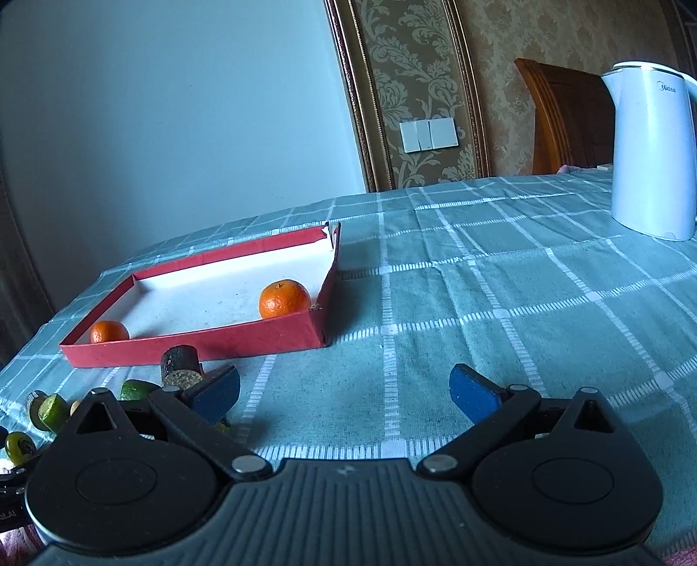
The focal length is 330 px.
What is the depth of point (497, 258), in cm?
30.8
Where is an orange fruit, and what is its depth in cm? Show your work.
Position in the image: (284, 297)
Endpoints: (259, 302), (307, 291)
Apparent span = sqrt((307 - 259)^2 + (302 - 291)^2) = 49 px
True span: about 4.1 cm
Depth = focal length * true span / apparent span = 330 * 4.1 / 49 = 27.6 cm
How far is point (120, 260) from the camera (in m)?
0.885
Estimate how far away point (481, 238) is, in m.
0.360
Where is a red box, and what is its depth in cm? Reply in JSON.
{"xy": [173, 303], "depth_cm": 36.9}
